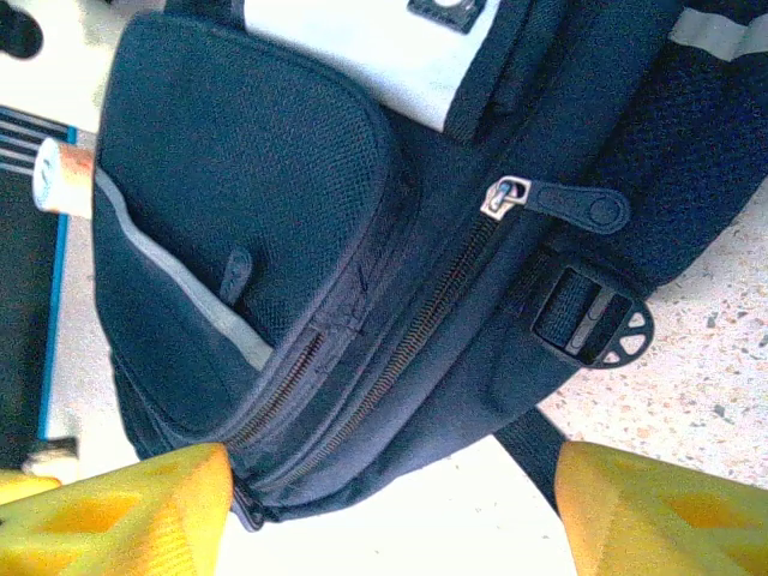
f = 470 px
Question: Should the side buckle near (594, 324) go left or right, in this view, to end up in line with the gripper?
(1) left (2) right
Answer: (1)

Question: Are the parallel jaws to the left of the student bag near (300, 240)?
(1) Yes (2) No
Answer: (2)

